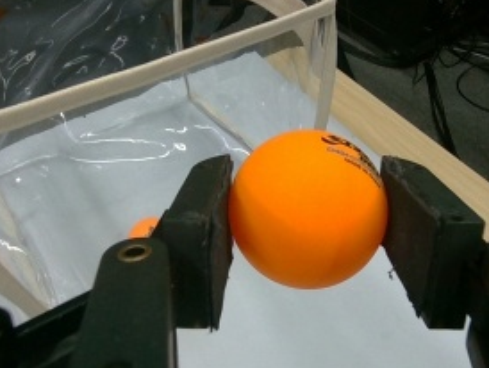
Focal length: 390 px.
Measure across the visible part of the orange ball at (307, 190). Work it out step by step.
Actual span ≈ 3.4 cm
Endpoints: (307, 131), (307, 288)
Span in pixels = 288 − 131 = 157 px
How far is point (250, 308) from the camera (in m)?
0.324
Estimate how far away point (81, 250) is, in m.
0.344
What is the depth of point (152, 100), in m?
0.466
